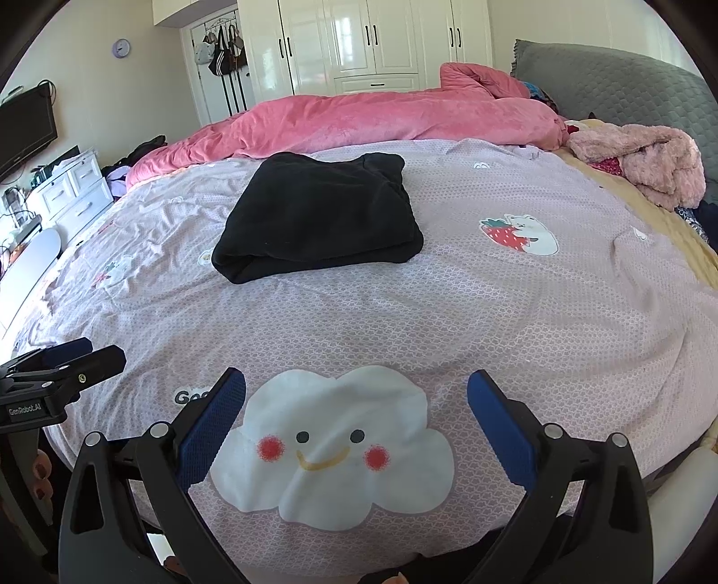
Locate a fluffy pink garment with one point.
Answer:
(646,162)

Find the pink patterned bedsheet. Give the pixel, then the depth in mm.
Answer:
[515, 306], 174 mm

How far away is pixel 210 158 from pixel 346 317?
29.47 inches

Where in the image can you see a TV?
(24, 130)

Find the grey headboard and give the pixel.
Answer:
(615, 81)

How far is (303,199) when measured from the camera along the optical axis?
237 millimetres

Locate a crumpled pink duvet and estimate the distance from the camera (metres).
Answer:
(382, 121), 0.465 metres

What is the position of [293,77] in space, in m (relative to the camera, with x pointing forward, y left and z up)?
(1.968, 0.602, 2.077)

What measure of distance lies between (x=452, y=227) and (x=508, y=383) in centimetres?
19.0

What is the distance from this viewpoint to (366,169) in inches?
11.69

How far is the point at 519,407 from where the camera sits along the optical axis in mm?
77

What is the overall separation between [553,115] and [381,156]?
0.73 meters

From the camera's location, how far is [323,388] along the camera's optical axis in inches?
5.94

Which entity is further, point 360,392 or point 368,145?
point 368,145

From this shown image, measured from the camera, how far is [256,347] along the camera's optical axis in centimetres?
18.8

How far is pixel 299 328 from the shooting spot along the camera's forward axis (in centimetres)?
19.5

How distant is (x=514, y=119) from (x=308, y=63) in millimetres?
2382

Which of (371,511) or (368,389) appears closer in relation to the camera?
(371,511)

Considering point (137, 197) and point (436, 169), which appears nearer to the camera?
point (436, 169)

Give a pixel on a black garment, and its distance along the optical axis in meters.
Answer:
[318, 220], 0.227 meters

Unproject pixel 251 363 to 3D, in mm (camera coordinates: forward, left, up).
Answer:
(178, 74, -47)

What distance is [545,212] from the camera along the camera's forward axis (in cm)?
29.0

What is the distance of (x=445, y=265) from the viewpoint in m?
0.22
